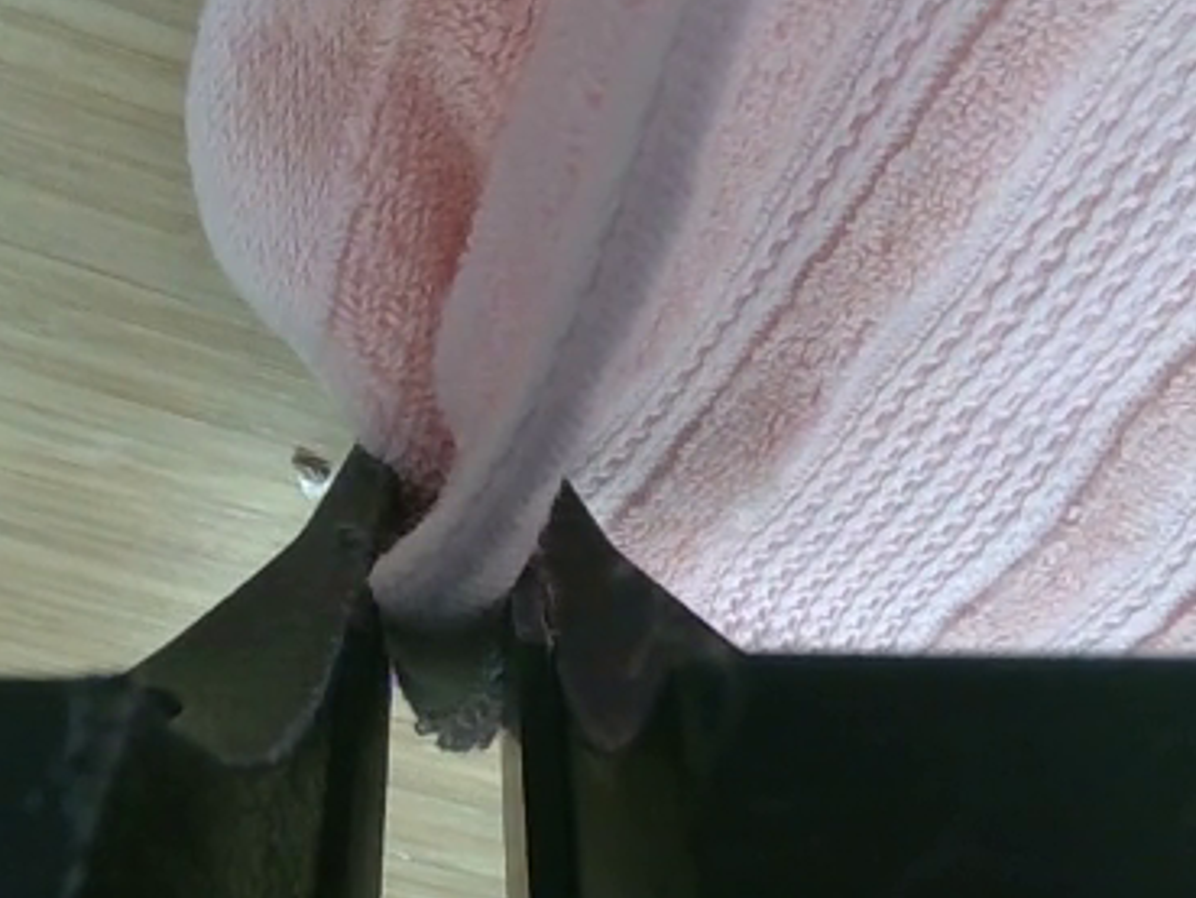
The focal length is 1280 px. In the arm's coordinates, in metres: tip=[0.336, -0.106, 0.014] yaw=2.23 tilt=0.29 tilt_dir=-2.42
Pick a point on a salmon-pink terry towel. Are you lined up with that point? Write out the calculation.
Salmon-pink terry towel: pixel (860, 50)
Going straight down, the gripper lands at: (457, 474)
Gap right in the image ≈ 0.039 m
Gap up in the image ≈ 0.053 m
Image right, in the arm's axes = (cos(yaw), sin(yaw)) = (cos(2.23), sin(2.23)) = (-0.612, 0.790)
Image up, in the arm's axes = (-sin(yaw), cos(yaw)) = (-0.790, -0.612)
Move = gap right × image right + gap up × image up = 0.039 × (-0.612, 0.790) + 0.053 × (-0.790, -0.612) = (-0.066, -0.002) m
Target = tip + move = (0.336, -0.106) + (-0.066, -0.002) = (0.270, -0.108) m
Distance to move = √((-0.066)² + (-0.002)²) = 0.066 m
Lined up (within 0.02 m)? 0.066 ≥ 0.02, so no
